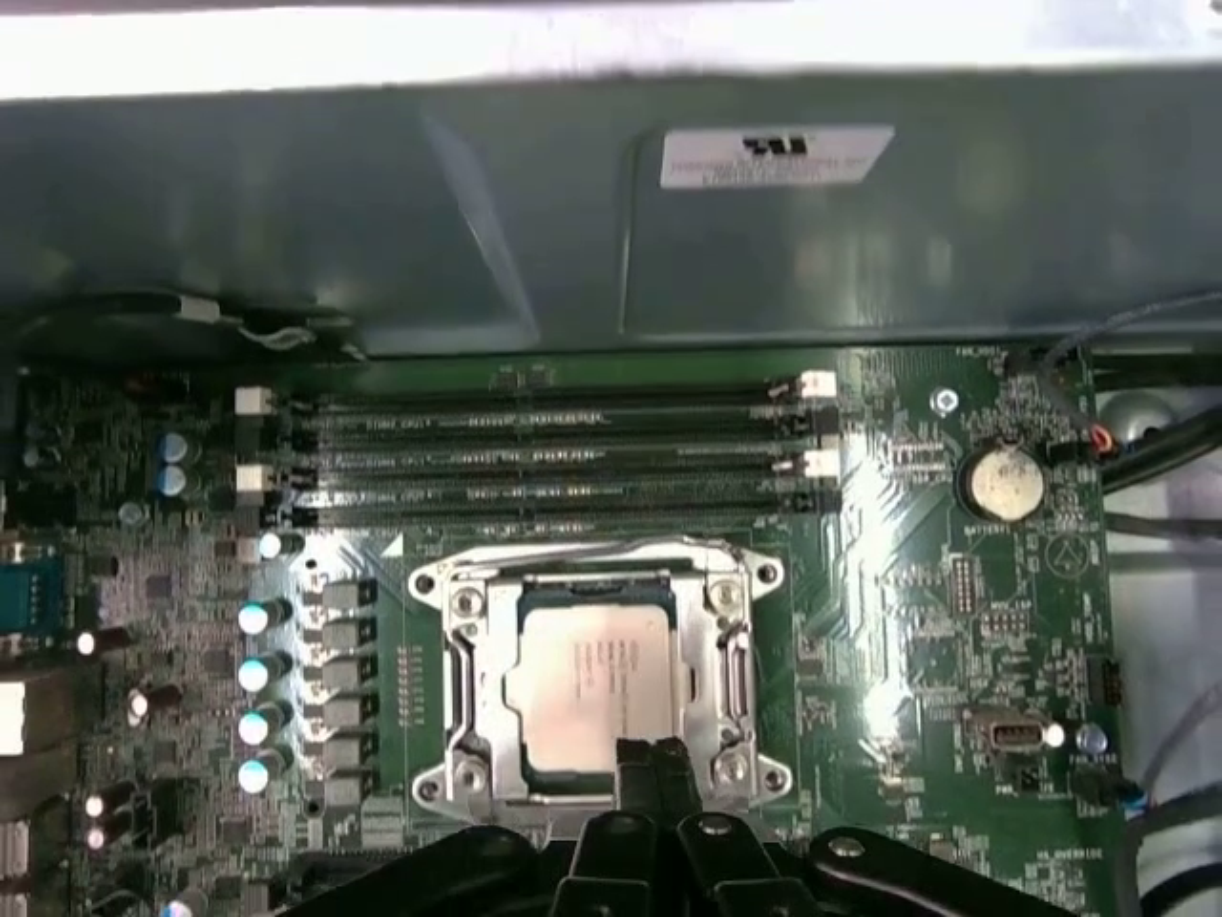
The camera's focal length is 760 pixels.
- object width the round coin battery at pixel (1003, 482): 2.4 centimetres.
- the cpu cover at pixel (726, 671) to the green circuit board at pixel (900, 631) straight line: 5.0 centimetres.
